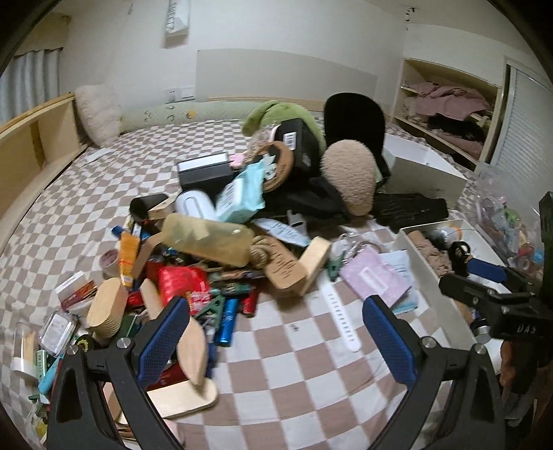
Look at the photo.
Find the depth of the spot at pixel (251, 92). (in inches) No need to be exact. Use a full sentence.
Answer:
The range from the camera to the spot at pixel (251, 92) is 38 in.
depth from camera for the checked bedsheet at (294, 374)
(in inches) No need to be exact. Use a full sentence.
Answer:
Seen from the camera, the checked bedsheet at (294, 374) lies at a depth of 8 in.
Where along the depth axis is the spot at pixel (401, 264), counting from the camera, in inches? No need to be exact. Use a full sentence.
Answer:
Measured from the camera, the spot at pixel (401, 264) is 11 in away.
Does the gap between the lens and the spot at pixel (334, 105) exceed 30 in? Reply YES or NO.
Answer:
NO
